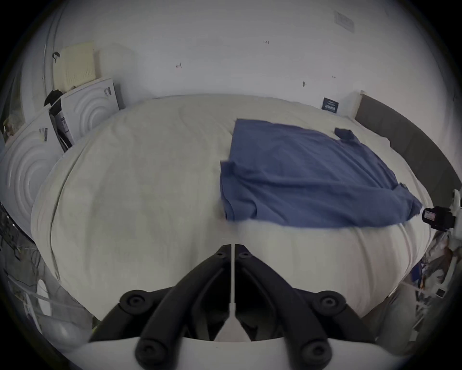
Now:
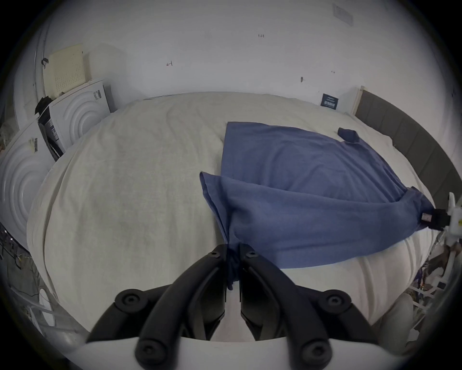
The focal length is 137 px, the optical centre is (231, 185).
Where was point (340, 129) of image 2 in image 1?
[336, 129]
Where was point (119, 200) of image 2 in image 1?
[138, 179]
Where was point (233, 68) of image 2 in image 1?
[239, 71]
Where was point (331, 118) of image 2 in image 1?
[330, 120]
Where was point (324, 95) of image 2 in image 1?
[325, 99]
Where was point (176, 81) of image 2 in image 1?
[185, 82]
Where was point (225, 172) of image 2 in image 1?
[234, 157]
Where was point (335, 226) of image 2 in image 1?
[329, 204]
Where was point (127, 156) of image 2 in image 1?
[143, 145]
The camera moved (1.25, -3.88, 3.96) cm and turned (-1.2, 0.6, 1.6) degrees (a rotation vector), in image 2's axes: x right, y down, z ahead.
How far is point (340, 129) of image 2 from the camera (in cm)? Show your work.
In image 1: (336, 129)
Lens distortion: too large to triangulate
Depth by eye ≈ 38.1 cm
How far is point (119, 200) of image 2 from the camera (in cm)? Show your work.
In image 1: (138, 179)
Lens distortion: too large to triangulate
Depth by eye ≈ 19.3 cm
